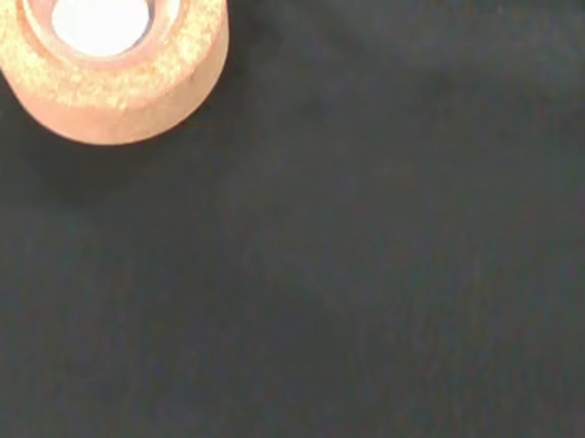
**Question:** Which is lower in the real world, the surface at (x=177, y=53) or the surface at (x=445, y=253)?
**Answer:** surface at (x=445, y=253)

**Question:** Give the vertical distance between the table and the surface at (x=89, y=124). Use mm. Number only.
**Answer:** 16

